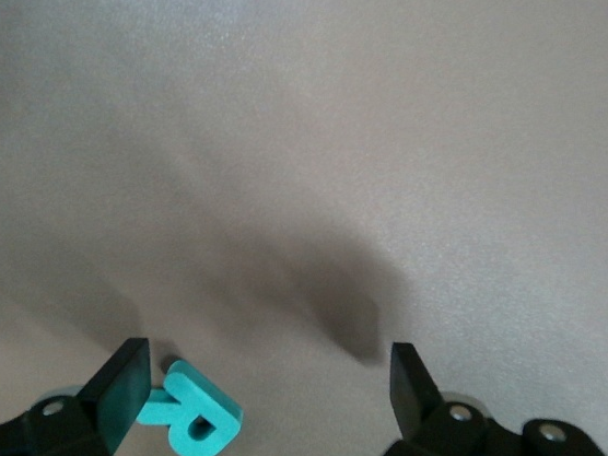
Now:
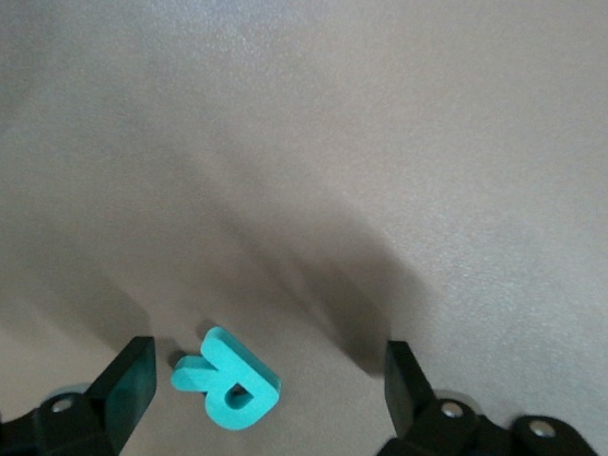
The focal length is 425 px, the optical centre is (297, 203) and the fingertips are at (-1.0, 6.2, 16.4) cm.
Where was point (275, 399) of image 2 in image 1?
[236, 429]
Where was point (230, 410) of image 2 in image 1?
[193, 442]
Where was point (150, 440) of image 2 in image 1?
out of view
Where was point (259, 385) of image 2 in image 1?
[221, 416]
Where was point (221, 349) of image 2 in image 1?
[184, 383]
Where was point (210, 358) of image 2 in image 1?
[173, 392]
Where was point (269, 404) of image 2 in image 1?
[231, 434]
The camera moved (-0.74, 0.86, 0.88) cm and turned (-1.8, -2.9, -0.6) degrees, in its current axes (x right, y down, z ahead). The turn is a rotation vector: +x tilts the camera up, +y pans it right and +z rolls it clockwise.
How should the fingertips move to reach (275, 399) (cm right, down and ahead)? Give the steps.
In image 1: (236, 429)
Lens distortion: small
Without the rotation = (236, 429) rotated by (1.8, 2.9, 0.6) degrees = (256, 410)
Shift in x = 256 - 275 = -19 px
Pixels from centre = 256 - 297 = -41 px
Depth = (focal length * move right - pixels from centre * move ahead) / shift = (425 * (-0.74) - (-41) * 0.88) / (-19) = (-314.5 - (-36.08)) / (-19) = -278.42 / (-19) = 14.7 cm
Right of the camera = (x - centre x) * depth / focal length = (275 - 297) * 14.7 / 425 = -0.8 cm
Down from the camera = (y - centre y) * depth / focal length = (399 - 203) * 14.7 / 425 = 6.8 cm
Offset = (right, down, depth) - fingertips = (-0.8, 6.8, 14.7) - (-1.0, 6.2, 16.4) = (0.2, 0.6, -1.7) cm
Between the fingers? yes
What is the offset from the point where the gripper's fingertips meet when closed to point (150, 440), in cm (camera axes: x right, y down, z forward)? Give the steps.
In image 1: out of view, so can't triangulate
Estimated depth ≈ 16.2 cm
Right of the camera = (x - centre x) * depth / focal length = (150 - 297) * 16.2 / 425 = -5.6 cm
Down from the camera = (y - centre y) * depth / focal length = (440 - 203) * 16.2 / 425 = 9.0 cm
Offset = (right, down, depth) - fingertips = (-5.6, 9.0, 16.2) - (-1.0, 6.2, 16.4) = (-4.6, 2.8, -0.2) cm
Between the fingers? no
